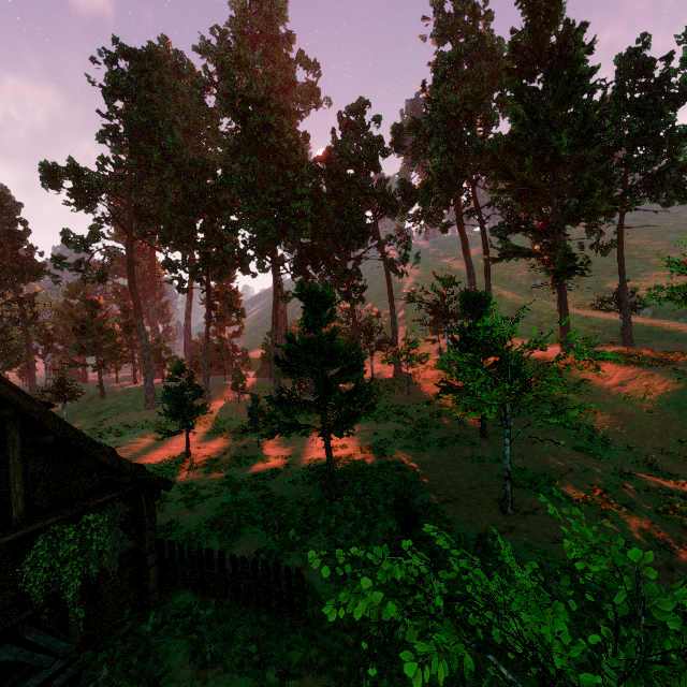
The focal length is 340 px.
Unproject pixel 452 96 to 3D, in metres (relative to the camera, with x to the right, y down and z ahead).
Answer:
(9.96, -22.61, 31.39)

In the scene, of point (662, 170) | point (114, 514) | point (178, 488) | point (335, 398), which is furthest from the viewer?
point (662, 170)

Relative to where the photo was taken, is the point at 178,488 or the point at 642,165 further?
the point at 642,165

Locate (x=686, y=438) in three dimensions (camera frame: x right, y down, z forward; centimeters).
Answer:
(1786, 495, 1789)

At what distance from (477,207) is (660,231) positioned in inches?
2060

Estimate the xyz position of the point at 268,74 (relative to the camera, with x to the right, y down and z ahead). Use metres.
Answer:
(-8.91, -32.12, 41.03)

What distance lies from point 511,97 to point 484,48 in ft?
49.6

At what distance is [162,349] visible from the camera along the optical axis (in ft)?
146

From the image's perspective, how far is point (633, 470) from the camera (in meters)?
17.2

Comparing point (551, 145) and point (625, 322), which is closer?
point (551, 145)

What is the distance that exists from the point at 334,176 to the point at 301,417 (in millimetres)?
24699

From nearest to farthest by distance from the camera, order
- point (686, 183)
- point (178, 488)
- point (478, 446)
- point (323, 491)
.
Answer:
point (323, 491) → point (178, 488) → point (478, 446) → point (686, 183)

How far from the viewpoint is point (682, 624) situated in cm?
262

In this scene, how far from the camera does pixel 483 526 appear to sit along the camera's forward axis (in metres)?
12.0

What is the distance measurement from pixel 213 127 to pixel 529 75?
129ft

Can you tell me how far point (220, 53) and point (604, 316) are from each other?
62383mm

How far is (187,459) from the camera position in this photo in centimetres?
2128

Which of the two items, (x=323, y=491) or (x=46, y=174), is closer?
(x=323, y=491)

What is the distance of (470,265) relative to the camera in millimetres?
39781

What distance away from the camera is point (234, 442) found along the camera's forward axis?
25.0 m

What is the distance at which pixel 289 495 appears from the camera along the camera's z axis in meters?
14.9

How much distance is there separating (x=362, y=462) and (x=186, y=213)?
28871 millimetres

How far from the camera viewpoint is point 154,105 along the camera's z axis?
36.0 meters
